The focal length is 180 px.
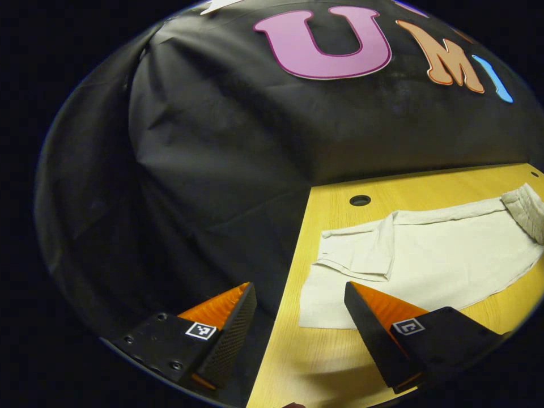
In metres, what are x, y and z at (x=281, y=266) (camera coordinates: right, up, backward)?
(0.028, -0.254, -0.614)

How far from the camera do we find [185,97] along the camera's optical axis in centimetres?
34.2

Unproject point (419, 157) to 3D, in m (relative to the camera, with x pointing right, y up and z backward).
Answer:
(0.412, 0.156, -0.374)

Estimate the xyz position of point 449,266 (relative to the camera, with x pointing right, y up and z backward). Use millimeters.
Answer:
(241, -101, -145)

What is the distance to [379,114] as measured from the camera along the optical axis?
0.329m

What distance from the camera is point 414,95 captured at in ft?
0.854

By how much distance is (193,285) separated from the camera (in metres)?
0.470

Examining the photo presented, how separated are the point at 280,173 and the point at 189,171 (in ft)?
0.818

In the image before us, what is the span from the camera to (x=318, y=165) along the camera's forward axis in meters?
0.478

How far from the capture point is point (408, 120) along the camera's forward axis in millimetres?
313

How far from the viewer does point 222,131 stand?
0.408 metres

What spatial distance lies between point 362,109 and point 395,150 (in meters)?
0.160

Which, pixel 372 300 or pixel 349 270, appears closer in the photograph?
pixel 372 300

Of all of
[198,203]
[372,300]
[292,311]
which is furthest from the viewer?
[198,203]

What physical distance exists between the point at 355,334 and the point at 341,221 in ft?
0.870

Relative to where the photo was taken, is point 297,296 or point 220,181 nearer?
point 297,296

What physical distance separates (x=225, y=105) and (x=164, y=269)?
516 millimetres

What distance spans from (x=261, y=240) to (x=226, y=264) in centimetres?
15.4

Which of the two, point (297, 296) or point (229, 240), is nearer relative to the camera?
point (297, 296)

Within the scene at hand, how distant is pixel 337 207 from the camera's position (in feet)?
1.385

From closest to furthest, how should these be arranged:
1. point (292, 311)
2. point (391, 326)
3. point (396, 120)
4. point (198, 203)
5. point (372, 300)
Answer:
point (391, 326) < point (372, 300) < point (292, 311) < point (396, 120) < point (198, 203)

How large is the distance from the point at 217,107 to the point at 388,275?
1.677 ft

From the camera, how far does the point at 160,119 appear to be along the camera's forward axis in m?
0.361
